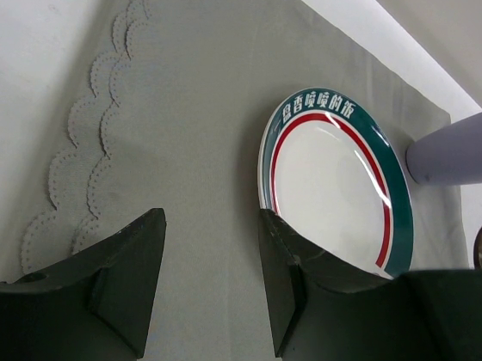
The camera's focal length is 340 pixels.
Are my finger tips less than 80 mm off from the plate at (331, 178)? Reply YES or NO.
NO
